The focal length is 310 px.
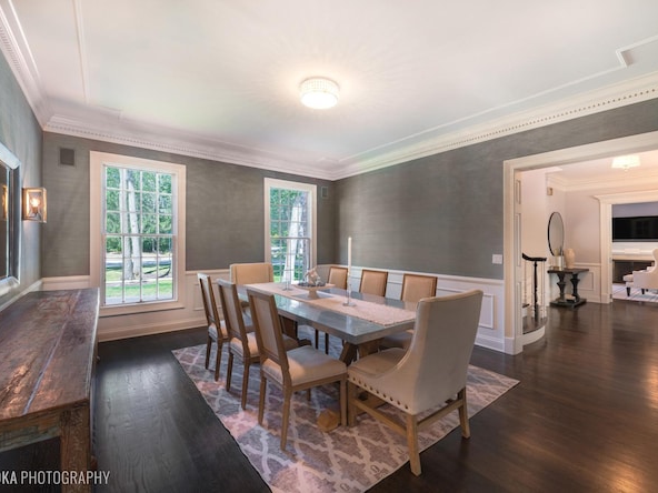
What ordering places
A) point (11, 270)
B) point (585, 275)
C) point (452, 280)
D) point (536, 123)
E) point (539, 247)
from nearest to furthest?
point (11, 270) < point (536, 123) < point (452, 280) < point (539, 247) < point (585, 275)

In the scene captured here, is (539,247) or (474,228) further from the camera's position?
(539,247)

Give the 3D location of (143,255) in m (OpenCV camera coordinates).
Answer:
(-2.58, 0.13, 4.30)

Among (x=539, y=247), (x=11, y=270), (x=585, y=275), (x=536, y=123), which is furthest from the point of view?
(x=585, y=275)

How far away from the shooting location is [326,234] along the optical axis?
614 centimetres

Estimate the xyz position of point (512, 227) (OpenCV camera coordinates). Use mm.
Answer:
(2147, -227, 3564)

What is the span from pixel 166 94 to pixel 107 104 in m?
0.79

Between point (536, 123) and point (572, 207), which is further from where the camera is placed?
point (572, 207)

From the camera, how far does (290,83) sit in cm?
288

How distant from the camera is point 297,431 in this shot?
83.0 inches

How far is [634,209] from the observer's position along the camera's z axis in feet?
30.0

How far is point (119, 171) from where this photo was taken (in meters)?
4.15

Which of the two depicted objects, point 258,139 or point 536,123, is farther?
point 258,139

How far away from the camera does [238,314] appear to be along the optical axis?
2.37 metres

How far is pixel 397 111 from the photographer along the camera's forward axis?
3.47 m

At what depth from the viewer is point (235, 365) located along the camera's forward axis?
3.17 metres

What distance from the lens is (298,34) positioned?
222cm

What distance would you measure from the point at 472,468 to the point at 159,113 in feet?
14.4

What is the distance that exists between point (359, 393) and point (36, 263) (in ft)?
11.7

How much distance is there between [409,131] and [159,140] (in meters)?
3.41

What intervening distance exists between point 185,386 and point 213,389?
28 centimetres

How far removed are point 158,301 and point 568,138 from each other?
5.36m

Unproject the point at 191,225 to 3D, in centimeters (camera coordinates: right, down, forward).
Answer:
(-202, -30, 454)
